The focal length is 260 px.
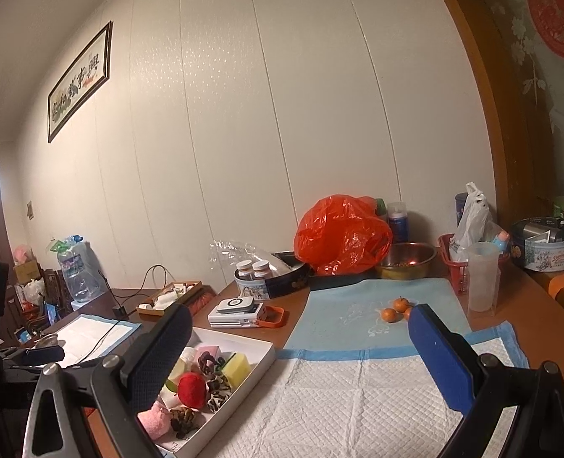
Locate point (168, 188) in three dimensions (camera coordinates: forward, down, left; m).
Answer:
(1.130, -0.190, 0.540)

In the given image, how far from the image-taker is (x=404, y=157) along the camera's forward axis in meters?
0.79

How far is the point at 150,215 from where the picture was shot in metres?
1.21

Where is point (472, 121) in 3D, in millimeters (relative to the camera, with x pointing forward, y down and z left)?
(673, -384, -667)

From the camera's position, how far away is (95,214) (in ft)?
4.56

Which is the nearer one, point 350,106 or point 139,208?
point 350,106

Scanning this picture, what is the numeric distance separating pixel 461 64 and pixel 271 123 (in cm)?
76.9

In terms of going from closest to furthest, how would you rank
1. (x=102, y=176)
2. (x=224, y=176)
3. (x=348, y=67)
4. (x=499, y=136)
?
(x=499, y=136)
(x=348, y=67)
(x=224, y=176)
(x=102, y=176)

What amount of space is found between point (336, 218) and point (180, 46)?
1.08m

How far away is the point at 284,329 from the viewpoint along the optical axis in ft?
1.93

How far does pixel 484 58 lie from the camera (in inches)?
20.06

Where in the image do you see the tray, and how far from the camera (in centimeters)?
[260, 370], 42.9 centimeters

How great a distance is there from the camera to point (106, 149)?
1.23 m

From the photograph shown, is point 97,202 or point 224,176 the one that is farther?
point 97,202

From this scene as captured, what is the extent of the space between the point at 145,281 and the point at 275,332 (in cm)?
108.5

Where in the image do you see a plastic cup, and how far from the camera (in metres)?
(482,277), 0.397 metres

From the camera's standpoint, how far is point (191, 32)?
906mm

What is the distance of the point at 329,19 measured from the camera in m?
0.73

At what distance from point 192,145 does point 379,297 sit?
937mm
